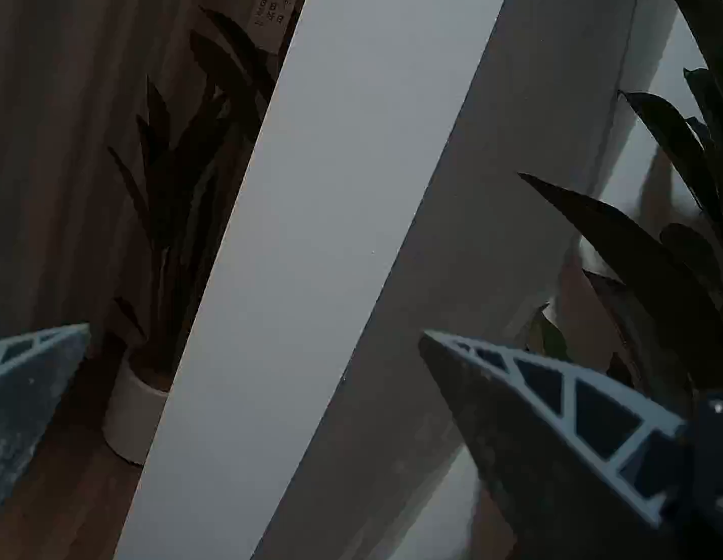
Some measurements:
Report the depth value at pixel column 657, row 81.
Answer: around 813 mm
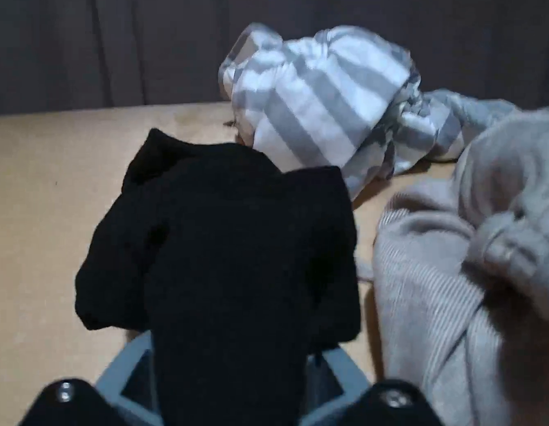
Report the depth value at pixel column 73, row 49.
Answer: around 828 mm
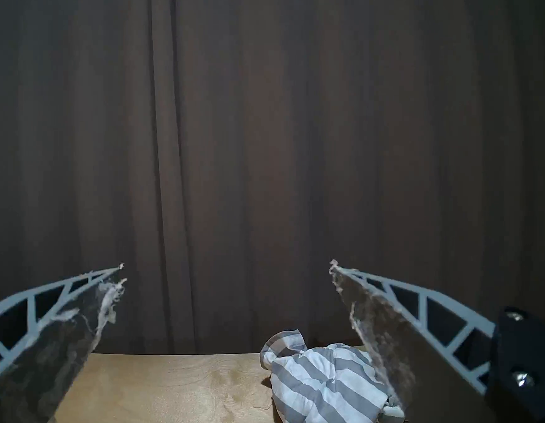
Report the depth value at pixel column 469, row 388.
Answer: around 58 mm
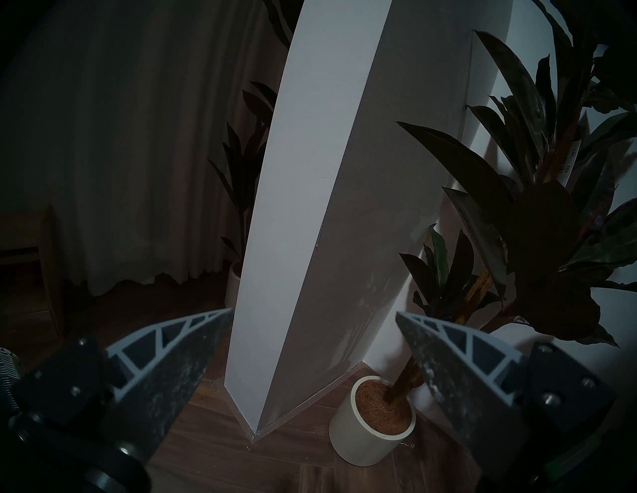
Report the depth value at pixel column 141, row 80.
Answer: around 727 mm
